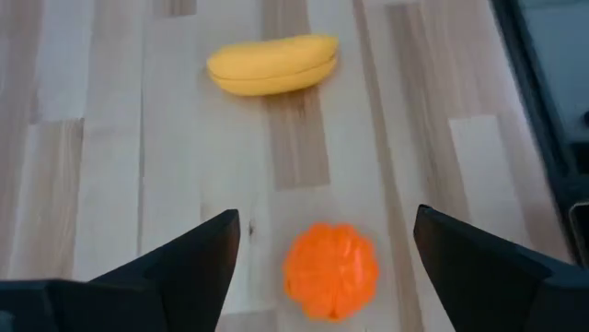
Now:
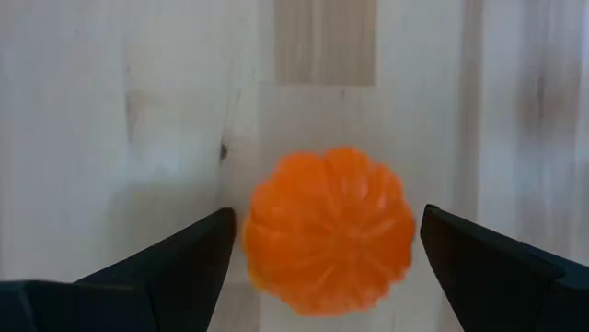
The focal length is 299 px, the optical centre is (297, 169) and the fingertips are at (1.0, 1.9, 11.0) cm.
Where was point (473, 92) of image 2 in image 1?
[390, 178]
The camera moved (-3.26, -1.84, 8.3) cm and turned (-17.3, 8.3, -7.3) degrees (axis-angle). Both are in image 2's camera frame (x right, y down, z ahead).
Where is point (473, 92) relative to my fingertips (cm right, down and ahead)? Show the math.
In image 1: (390, 178)
Lens distortion: small
Corrected for the turn = (390, 178) rotated by (17.3, -8.3, 7.3) degrees = (350, 96)
Parallax in x = 350 − 473 = -123 px
Pixels from centre = 350 − 297 = 53 px
Depth = (focal length × move right − pixels from centre × move ahead) ÷ parallax = (299 × (-3.26) − 53 × 8.3) ÷ (-123) = (-974.74 − 439.9) ÷ (-123) = -1414.64 ÷ (-123) = 11.5 cm
Right of the camera = (x − centre x) × depth ÷ focal length = (473 − 297) × 11.5 ÷ 299 = 6.8 cm
Down from the camera = (y − centre y) × depth ÷ focal length = (92 − 169) × 11.5 ÷ 299 = -3.0 cm
From the fingertips = (right, down, depth) − fingertips = (6.8, -3.0, 11.5) − (1.0, 1.9, 11.0) = (5.8, -4.9, 0.5) cm
Between the fingers? no
